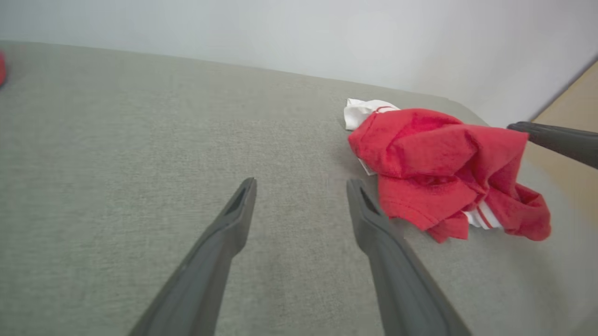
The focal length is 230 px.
Query: For this photo, is the surface at x=348, y=269 or the surface at x=140, y=304 closer to the camera?
Result: the surface at x=140, y=304
Query: The surface at x=440, y=94 vs the surface at x=366, y=307: is the first one nearer the camera? (Y/N)
Result: N
Query: Determine the distance from the surface at x=133, y=305 to the surface at x=489, y=33.
Result: 995mm
Query: Which one's nearer, the surface at x=489, y=33 or the surface at x=133, y=305?
Result: the surface at x=133, y=305
Query: So how far away from us is the surface at x=480, y=259 in this picture?
Result: 225mm
Query: If you measured straight from the surface at x=348, y=269 to the surface at x=440, y=94 with a ruler, what would you get?
Result: 848mm
Query: Let me check the distance from the surface at x=366, y=307 to the surface at x=140, y=304.
Result: 147mm
